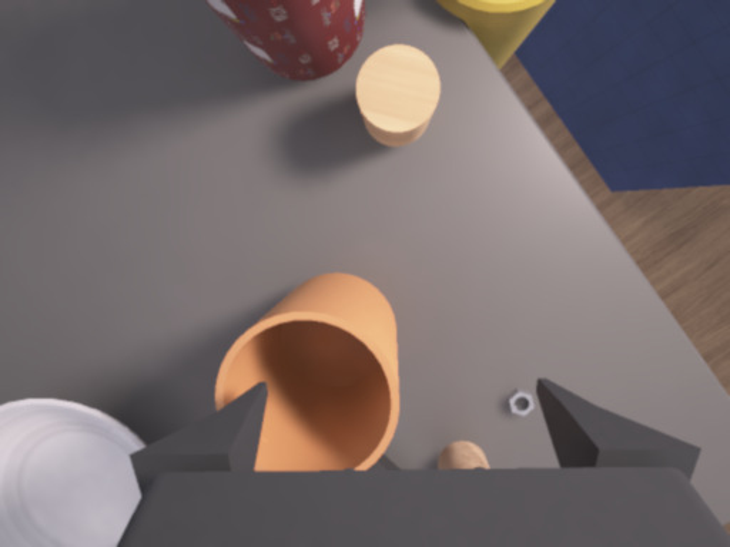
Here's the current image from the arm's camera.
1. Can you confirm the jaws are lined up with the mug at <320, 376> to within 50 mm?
no
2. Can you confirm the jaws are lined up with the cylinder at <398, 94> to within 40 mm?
no
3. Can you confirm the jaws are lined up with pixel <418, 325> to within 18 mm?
no
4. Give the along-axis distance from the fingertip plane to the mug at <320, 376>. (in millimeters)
88 mm
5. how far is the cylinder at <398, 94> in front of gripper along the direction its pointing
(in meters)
0.080 m
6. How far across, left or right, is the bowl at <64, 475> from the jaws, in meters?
left 0.201 m
